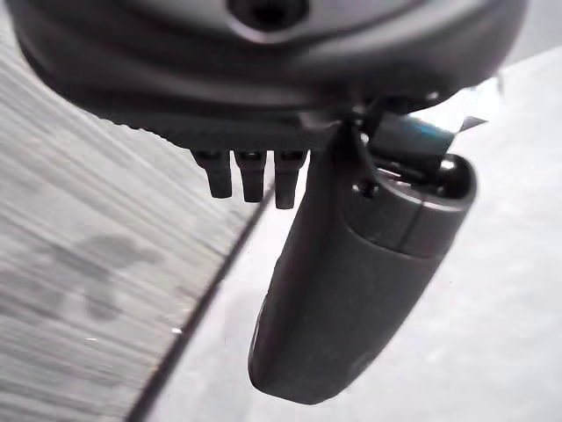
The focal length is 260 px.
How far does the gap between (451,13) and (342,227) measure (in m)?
0.04

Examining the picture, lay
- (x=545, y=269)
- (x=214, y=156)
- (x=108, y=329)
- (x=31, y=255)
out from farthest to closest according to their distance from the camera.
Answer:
(x=108, y=329) > (x=31, y=255) > (x=545, y=269) > (x=214, y=156)

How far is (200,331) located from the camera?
650mm

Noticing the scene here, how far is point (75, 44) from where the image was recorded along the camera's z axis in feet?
0.14

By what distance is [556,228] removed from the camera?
29.0cm

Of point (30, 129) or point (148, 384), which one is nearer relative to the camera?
point (30, 129)

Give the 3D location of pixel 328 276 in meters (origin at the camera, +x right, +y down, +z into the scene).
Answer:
(0.011, 0.013, 0.060)

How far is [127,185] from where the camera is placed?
23.24 inches

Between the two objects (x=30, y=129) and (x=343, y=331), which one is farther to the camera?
(x=30, y=129)

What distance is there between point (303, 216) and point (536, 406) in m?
0.31

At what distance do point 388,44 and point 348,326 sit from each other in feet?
0.19

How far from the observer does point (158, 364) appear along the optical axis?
23.95 inches

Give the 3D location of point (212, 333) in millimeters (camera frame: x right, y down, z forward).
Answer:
(-158, 261, 614)

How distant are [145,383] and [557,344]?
0.70 meters

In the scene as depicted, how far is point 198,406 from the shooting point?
499mm

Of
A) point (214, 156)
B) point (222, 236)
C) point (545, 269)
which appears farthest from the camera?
point (222, 236)

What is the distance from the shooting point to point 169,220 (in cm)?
64.3

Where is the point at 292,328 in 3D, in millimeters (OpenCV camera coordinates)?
(3, 29, 72)

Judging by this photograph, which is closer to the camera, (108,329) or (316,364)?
(316,364)

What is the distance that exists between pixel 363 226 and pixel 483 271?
35.2cm

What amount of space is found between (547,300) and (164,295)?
65.9 centimetres

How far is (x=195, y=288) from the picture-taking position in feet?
2.22

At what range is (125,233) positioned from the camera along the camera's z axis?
22.81 inches
